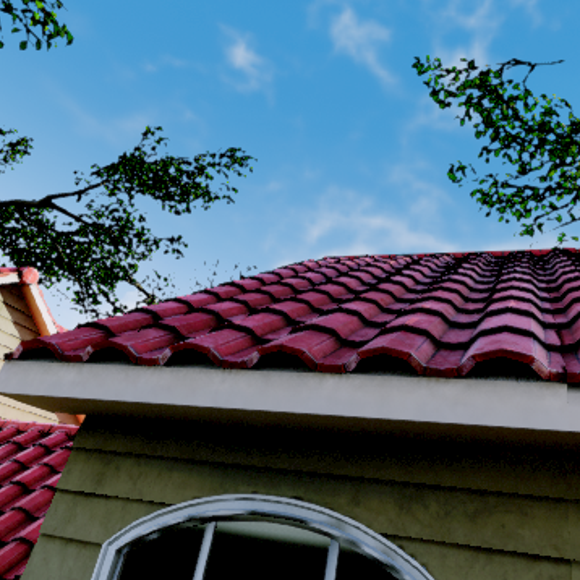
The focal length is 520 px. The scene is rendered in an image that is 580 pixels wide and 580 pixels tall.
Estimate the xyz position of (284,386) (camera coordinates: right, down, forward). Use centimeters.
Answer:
(0, 48, 269)

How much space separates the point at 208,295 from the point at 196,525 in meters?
2.19

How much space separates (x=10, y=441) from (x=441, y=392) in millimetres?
8418

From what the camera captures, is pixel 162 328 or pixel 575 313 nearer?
pixel 575 313

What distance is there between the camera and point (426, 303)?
3.42 meters

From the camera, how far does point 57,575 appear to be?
3.28 meters

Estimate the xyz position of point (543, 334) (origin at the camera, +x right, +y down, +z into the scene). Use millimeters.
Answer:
(1415, 247, 2714)

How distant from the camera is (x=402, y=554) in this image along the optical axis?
2528 mm

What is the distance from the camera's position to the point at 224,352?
2.95 m

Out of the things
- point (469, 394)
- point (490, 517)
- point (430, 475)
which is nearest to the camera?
point (469, 394)

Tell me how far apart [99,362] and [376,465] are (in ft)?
5.72

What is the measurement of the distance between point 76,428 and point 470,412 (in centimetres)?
804

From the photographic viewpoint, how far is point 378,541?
2619mm

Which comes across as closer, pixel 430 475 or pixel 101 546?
pixel 430 475

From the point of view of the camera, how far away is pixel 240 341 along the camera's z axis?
3.15 metres

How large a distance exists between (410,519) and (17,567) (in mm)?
5238

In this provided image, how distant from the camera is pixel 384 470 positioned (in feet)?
9.03

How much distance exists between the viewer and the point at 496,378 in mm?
2284

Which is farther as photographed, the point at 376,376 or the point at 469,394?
the point at 376,376

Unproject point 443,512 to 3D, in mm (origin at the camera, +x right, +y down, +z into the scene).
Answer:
(777, 1099, 2548)

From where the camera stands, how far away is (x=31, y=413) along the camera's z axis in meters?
11.8

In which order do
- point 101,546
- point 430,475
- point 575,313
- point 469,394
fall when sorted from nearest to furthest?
point 469,394, point 430,475, point 575,313, point 101,546

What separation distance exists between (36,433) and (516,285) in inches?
321
